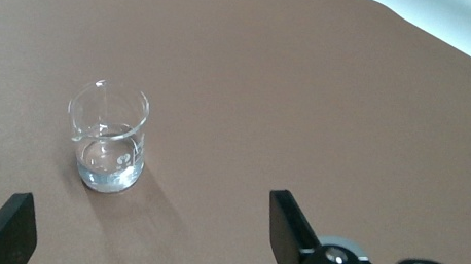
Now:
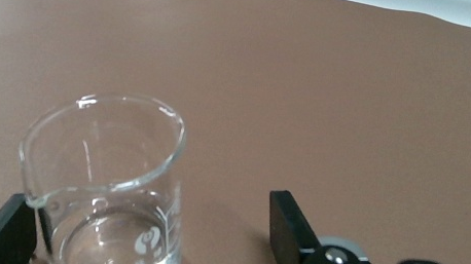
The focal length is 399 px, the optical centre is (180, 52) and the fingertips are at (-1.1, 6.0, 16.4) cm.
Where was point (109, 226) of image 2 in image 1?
[108, 144]
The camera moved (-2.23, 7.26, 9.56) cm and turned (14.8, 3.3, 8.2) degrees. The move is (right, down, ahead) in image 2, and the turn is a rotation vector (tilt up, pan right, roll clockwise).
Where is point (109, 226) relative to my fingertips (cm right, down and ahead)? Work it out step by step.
Match in image 1: (108, 144)
Lens distortion: small
Without the rotation = (108, 144) rotated by (-14.8, -3.3, -8.2) degrees = (99, 277)
Shift in y = 277 - 226 = 51 px
Pixels from centre = 277 - 52 = 225 px
Depth = (focal length * move down - pixels from centre * move ahead) / shift = (399 * 7.26 - 225 * 9.56) / 51 = (2896.74 - 2151) / 51 = 745.74 / 51 = 14.6 cm
Right of the camera = (x - centre x) * depth / focal length = (109 - 180) * 14.6 / 399 = -2.6 cm
Down from the camera = (y - centre y) * depth / focal length = (226 - 52) * 14.6 / 399 = 6.4 cm
Offset = (right, down, depth) - fingertips = (-2.6, 6.4, 14.6) - (-1.1, 6.0, 16.4) = (-1.5, 0.4, -1.8) cm
Would closing now pinch that exact spot? yes
